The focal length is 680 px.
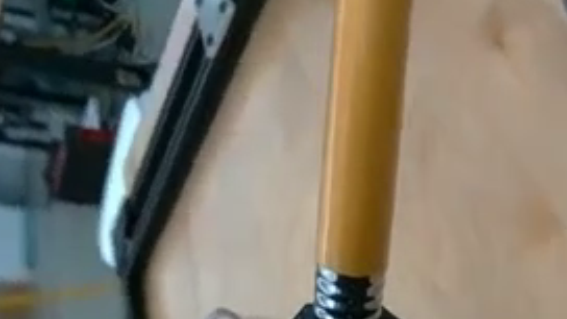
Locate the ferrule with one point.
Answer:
[344,292]

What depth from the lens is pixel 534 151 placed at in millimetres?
256

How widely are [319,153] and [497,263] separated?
168 mm

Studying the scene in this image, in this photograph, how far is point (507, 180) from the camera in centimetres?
26.7

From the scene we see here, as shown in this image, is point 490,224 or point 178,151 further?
point 178,151

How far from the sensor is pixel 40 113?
3954 millimetres

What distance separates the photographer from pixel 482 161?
281mm

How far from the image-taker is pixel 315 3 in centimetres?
44.1

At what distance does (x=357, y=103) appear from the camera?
86 mm

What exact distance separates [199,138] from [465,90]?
354 millimetres

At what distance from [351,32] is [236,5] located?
0.446 metres

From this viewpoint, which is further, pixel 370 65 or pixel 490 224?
pixel 490 224

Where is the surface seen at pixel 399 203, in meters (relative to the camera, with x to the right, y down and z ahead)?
(0.057, 0.022, 0.333)

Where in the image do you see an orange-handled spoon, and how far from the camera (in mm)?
(361, 59), 85 mm

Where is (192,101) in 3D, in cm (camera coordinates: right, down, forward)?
(-7.9, -5.0, 59.9)

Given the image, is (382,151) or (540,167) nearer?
(382,151)

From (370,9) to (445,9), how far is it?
0.815 feet

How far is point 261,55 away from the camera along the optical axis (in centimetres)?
51.6

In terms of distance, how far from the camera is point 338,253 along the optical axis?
89 millimetres
